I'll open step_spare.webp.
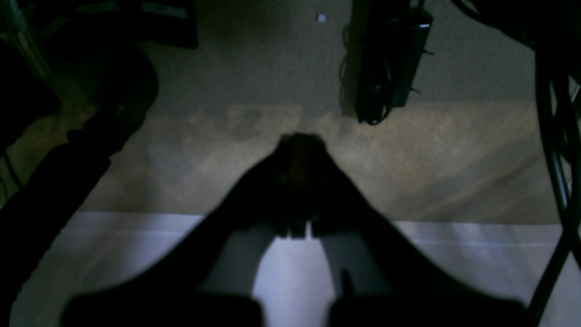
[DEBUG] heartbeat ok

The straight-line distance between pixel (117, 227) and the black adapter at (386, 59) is 109 cm.
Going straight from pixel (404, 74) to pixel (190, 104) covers 52 cm.
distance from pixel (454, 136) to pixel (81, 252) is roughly 130 cm
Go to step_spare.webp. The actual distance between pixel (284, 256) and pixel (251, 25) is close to 73 cm.
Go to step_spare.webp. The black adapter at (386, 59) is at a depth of 50 cm.
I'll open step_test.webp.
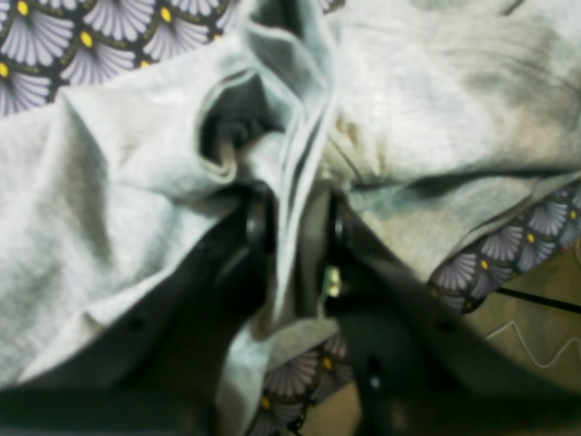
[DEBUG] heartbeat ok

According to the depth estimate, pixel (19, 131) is 11 cm from the camera.
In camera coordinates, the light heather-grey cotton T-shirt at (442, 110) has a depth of 15 cm.
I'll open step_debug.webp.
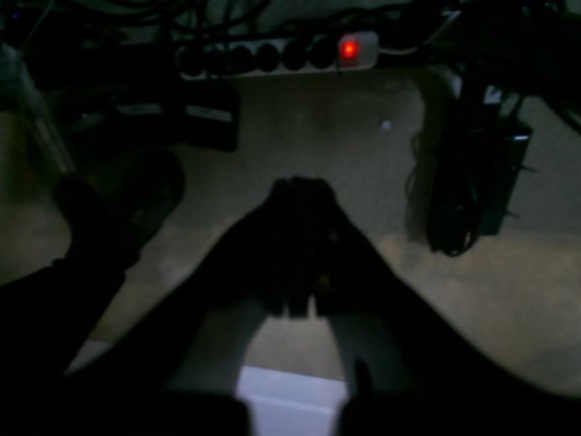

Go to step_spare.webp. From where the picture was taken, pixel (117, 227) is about 95 cm away.
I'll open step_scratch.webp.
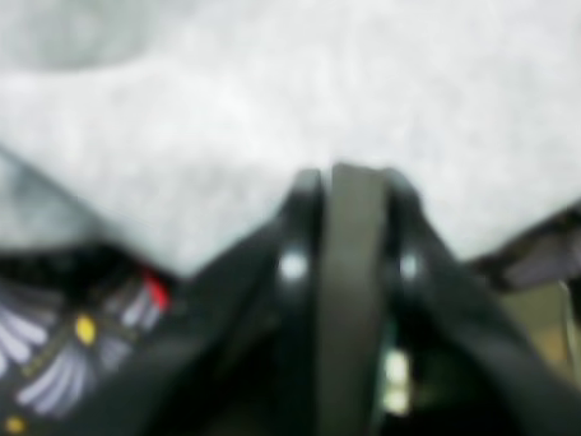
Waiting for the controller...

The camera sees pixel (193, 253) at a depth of 13 cm.
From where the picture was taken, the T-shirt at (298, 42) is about 13 cm away.
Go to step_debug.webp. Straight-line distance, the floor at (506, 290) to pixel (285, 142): 52 cm.
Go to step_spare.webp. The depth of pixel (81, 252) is 89 cm.
